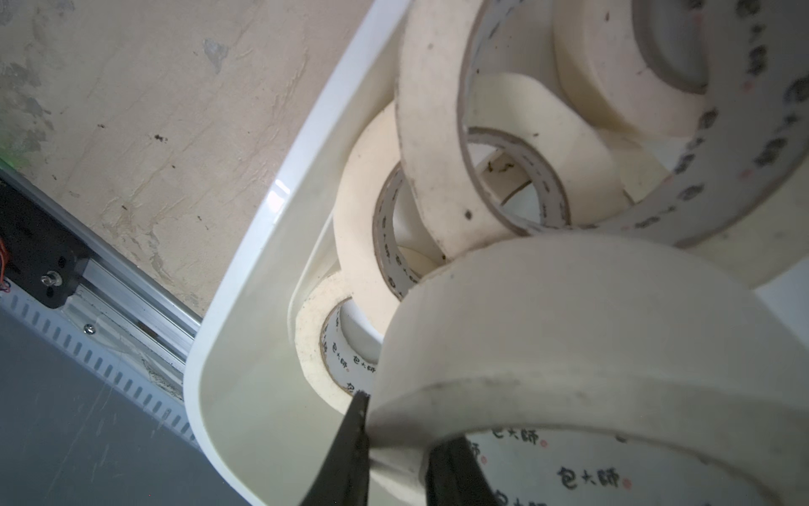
To line the gripper up with the roll at (613,88) in its own frame, it must move 3.6 inches up.
In this image, the depth of the roll at (613,88) is roughly 4.6 inches.
To grasp the roll at (613,88), the jaws have to slide right.
